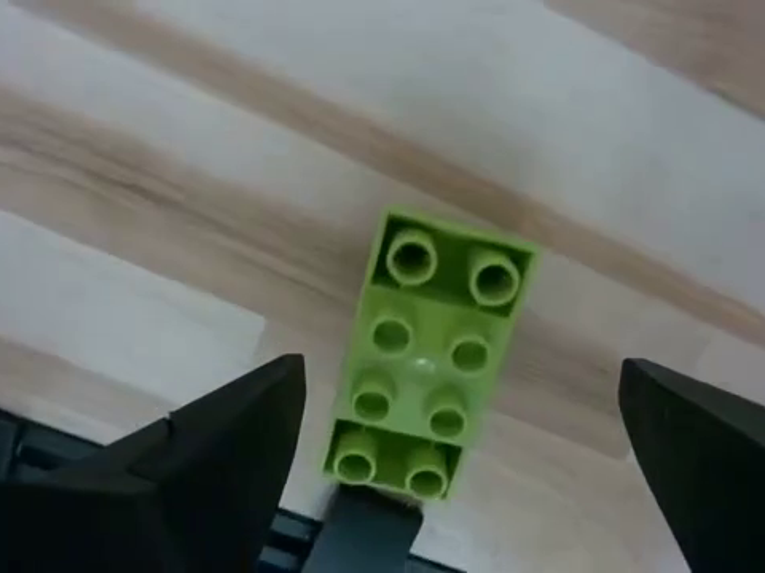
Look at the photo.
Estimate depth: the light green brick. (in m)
0.107
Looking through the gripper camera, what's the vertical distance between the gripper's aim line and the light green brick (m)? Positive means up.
0.006
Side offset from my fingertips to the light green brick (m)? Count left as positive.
0.008
